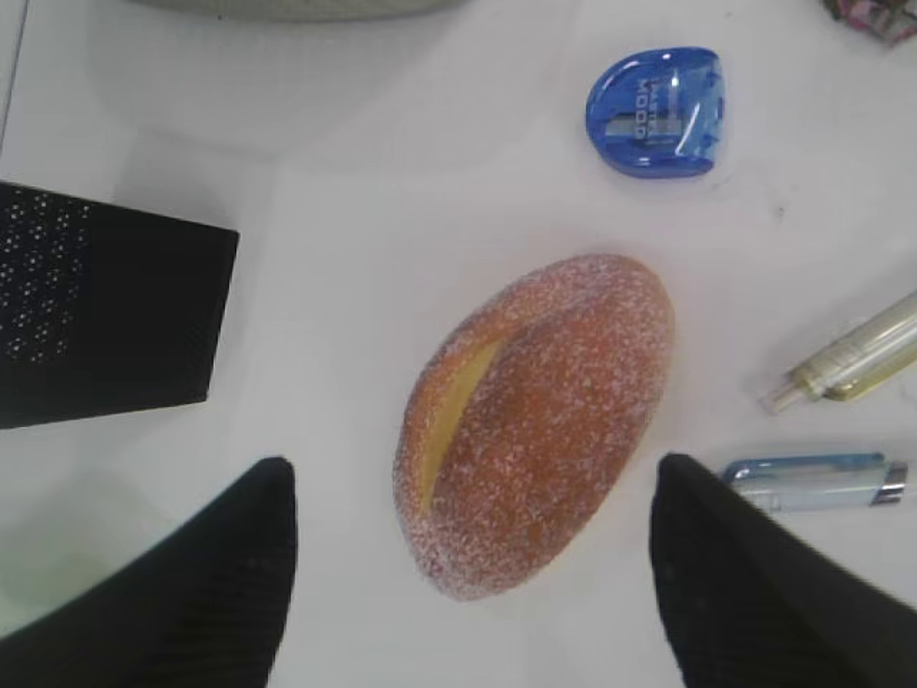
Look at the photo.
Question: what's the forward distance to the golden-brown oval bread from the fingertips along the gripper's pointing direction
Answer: 2.3 inches.

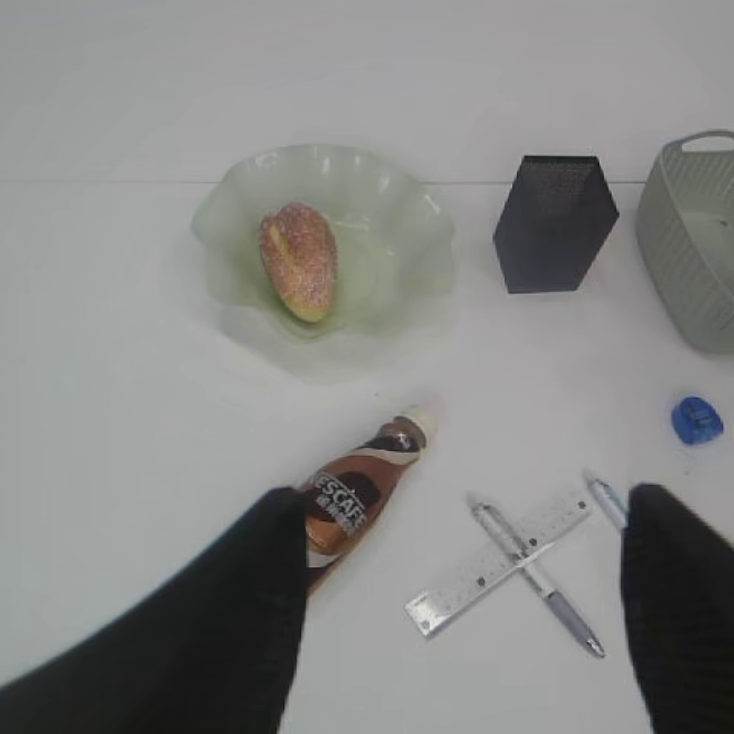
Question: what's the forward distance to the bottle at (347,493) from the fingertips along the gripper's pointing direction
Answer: 13.4 inches.

